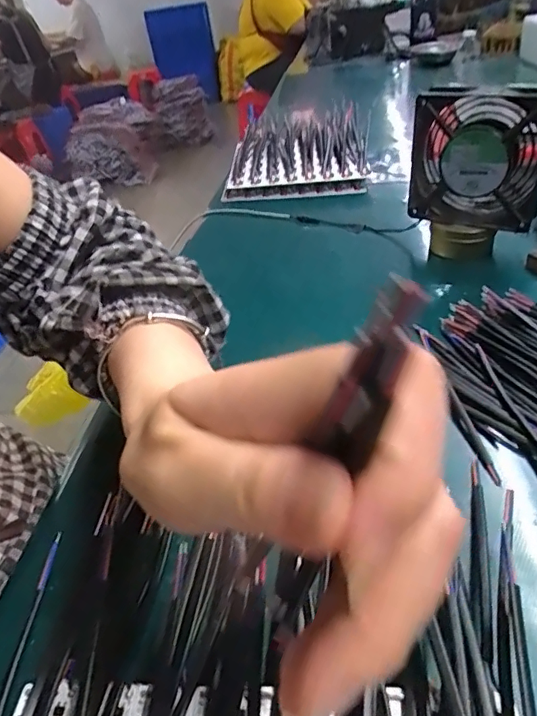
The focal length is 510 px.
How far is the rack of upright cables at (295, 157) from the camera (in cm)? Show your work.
Opposite edges: (225, 181), (370, 171)
Real span ≈ 24.1 cm
Span in pixels = √((370 − 225)² + (181 − 171)²) = 145 px
Distance from the camera = focal length × real span ÷ span in pixels = 510 × 24.1 ÷ 145 = 84.8 cm
